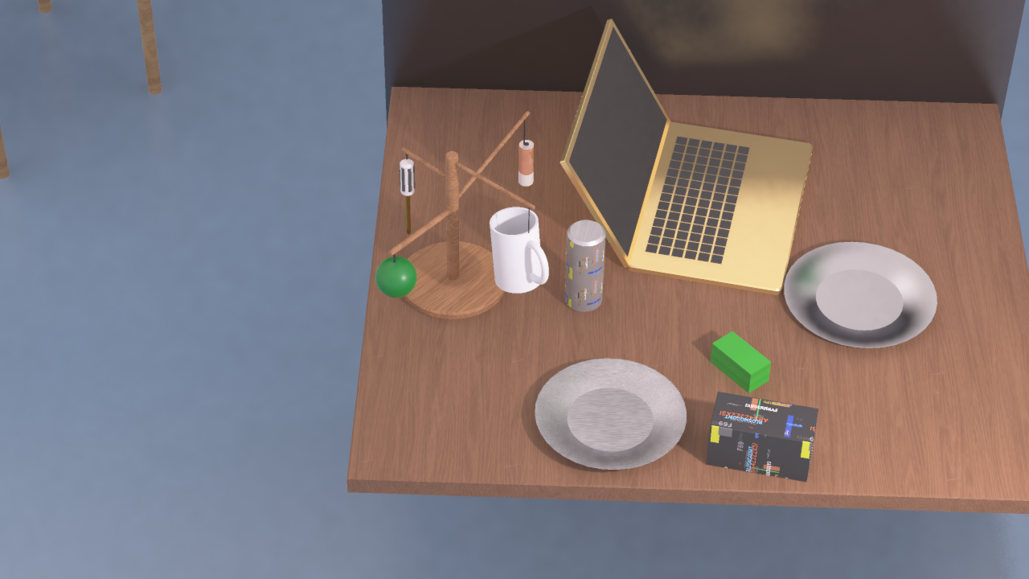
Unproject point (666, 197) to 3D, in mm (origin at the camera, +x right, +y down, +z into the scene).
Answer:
(224, -136, 3394)

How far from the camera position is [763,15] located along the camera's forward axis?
136.83 inches

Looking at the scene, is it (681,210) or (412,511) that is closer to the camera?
(681,210)

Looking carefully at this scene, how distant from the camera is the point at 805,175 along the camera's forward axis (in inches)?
135.16

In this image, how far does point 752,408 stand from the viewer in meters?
3.00

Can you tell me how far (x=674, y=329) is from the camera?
3214 mm

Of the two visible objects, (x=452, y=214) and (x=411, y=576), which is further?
(x=411, y=576)

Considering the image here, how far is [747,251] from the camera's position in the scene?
3313mm

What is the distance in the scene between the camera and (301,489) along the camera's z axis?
3959 mm

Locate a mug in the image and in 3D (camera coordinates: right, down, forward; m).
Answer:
(517, 251), at (0.004, -0.051, 3.096)

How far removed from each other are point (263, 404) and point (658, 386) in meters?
1.18

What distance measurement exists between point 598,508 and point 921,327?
90.6cm

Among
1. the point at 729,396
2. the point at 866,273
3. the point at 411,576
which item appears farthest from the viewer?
the point at 411,576

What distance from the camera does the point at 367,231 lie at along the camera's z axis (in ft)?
14.54

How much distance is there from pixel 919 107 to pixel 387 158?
0.83 m

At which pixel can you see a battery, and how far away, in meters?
[526,163], 3.257 meters

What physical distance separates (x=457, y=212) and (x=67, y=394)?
122.0 cm

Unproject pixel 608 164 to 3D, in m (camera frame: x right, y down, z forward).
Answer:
(0.136, -0.179, 3.299)

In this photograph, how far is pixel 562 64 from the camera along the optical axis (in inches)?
139.91
